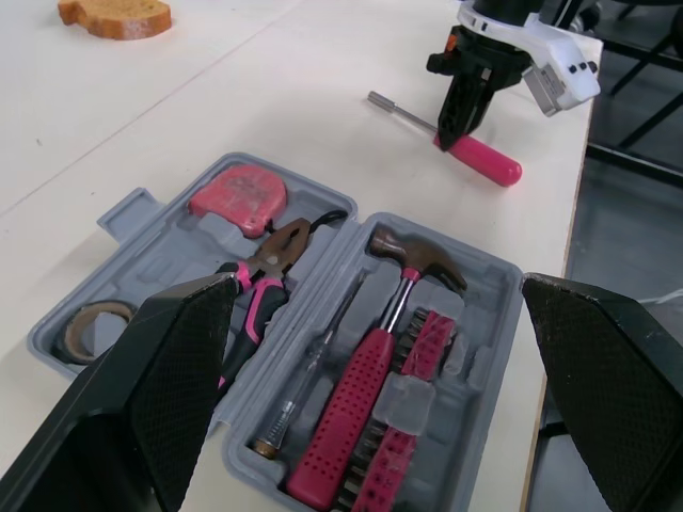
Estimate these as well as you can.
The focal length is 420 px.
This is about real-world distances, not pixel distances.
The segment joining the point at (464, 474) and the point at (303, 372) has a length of 4 inches.
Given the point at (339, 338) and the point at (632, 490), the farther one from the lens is the point at (339, 338).
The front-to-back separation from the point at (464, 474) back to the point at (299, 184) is 5 inches.
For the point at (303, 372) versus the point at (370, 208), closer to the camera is the point at (303, 372).
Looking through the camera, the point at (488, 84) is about 13 inches away.
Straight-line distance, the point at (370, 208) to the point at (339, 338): 5 inches.
